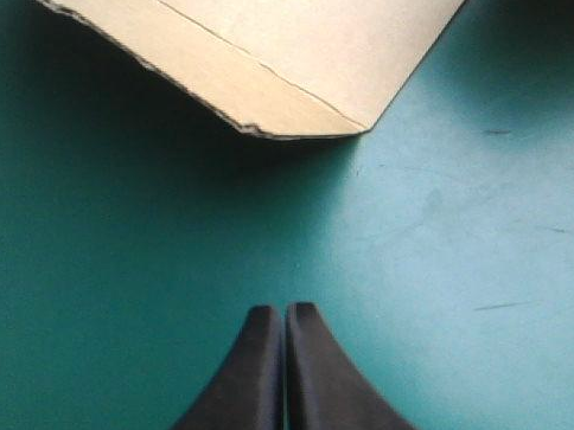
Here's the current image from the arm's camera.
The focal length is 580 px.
The distance of point [490, 337] from the teal-green cover at [81, 248] is about 15.0 centimeters.
The distance of point [262, 68] from point [103, 212] is about 8.3 centimeters.
The distance of point [338, 243] from point [131, 225] is about 7.9 centimeters.
